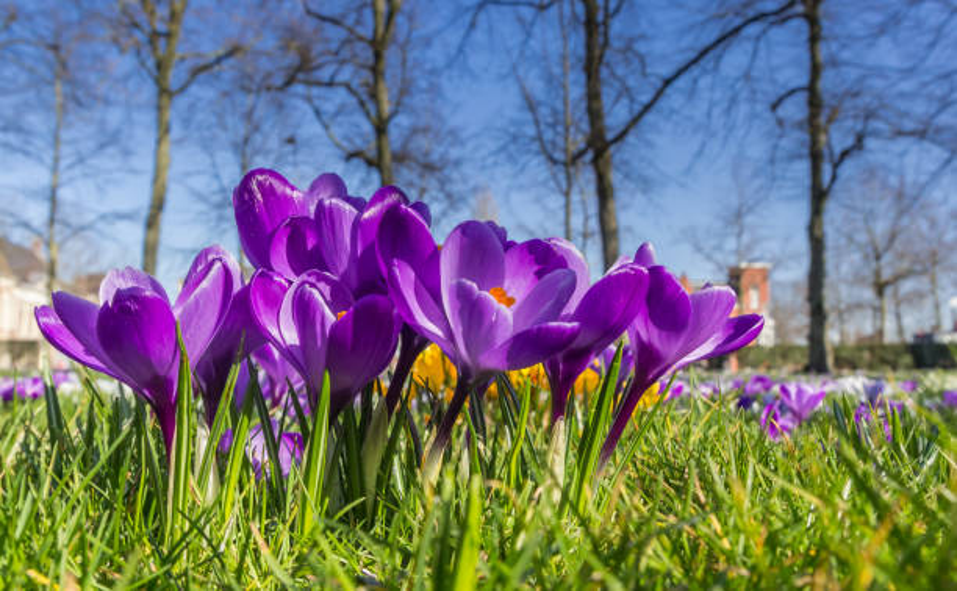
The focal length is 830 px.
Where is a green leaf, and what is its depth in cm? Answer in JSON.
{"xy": [315, 463], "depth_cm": 23.2}
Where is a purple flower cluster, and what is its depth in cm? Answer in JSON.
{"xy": [387, 307], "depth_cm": 22.8}
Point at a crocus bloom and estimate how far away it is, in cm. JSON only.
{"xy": [476, 299], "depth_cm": 21.5}
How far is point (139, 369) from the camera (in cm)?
23.4
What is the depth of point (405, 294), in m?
0.222
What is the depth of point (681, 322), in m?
0.248
